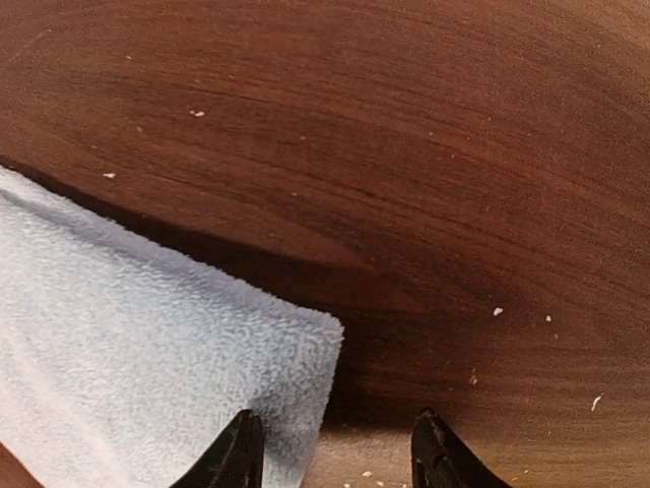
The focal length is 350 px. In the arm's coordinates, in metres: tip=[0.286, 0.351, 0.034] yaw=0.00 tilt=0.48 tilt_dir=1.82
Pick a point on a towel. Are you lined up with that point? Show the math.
Towel: pixel (136, 348)
Where the gripper would land: (342, 400)
Gap right in the picture ≈ -0.077 m
Gap up in the picture ≈ 0.017 m
Picture right, in the arm's axes = (cos(yaw), sin(yaw)) = (cos(0.00), sin(0.00)) = (1.000, 0.000)
Picture up, in the arm's axes = (-sin(yaw), cos(yaw)) = (0.000, 1.000)
Move = gap right · picture right + gap up · picture up = -0.077 · (1.000, 0.000) + 0.017 · (0.000, 1.000) = (-0.077, 0.017) m
New position = tip + move = (0.286, 0.351) + (-0.077, 0.017) = (0.209, 0.368) m
Length of the move = √((-0.077)² + 0.017²) = 0.079 m
Lined up (within 0.02 m)? 0.079 ≥ 0.02, so no
